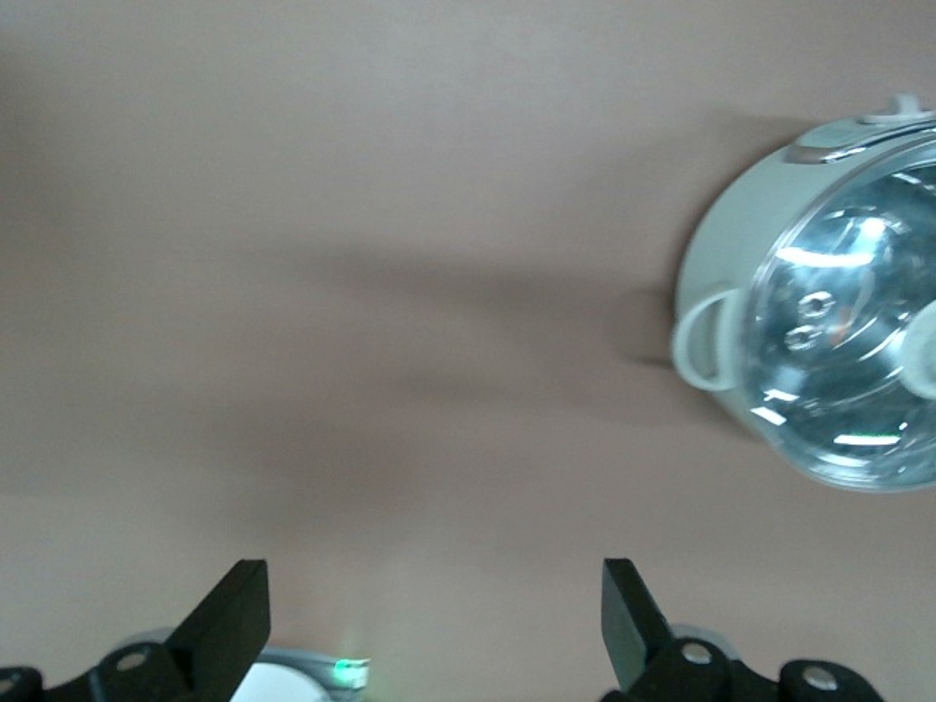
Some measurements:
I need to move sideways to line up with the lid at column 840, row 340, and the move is 28.6 cm to the right.
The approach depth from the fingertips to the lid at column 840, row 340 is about 26.3 cm.
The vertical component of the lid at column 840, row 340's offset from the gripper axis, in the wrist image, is 5.2 cm up.
